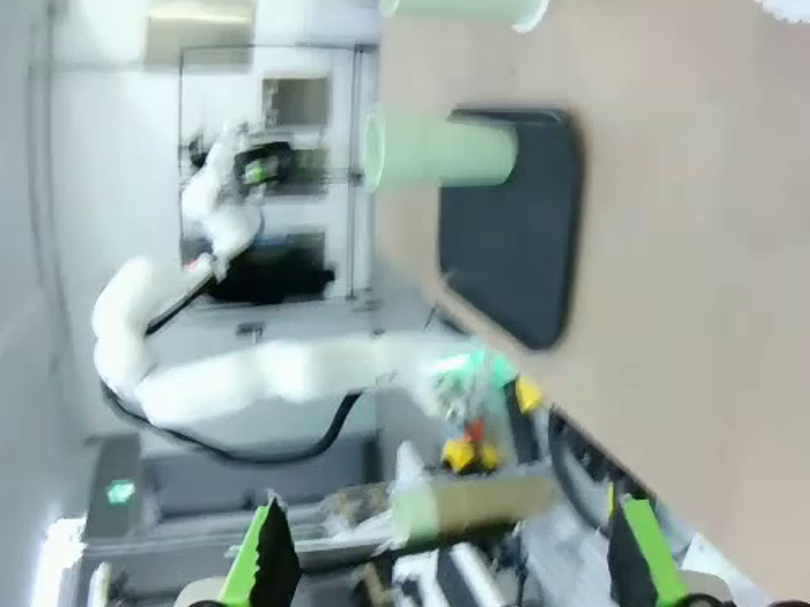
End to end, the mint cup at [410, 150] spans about 173 mm.
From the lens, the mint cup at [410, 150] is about 586 mm away.
